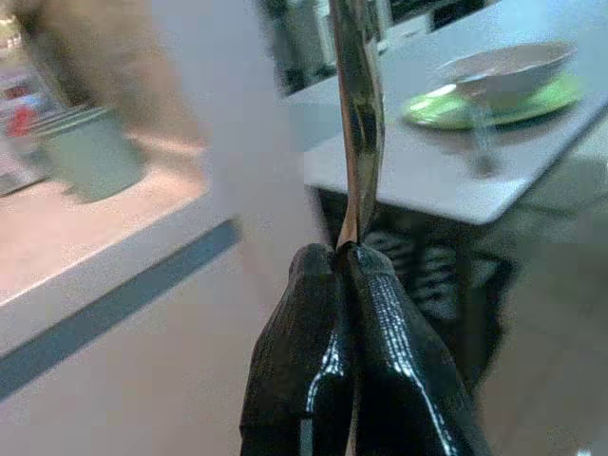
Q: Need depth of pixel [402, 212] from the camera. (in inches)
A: It's 18.7 inches away.
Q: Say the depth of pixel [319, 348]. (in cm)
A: Approximately 6.1 centimeters.
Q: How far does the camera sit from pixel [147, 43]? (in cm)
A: 30.9 centimeters or so.
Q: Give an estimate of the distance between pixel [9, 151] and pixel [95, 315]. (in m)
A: Around 0.353 meters.
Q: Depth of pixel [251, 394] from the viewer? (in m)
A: It's roughly 0.061 meters from the lens.
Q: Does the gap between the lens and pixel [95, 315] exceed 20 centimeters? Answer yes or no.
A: yes
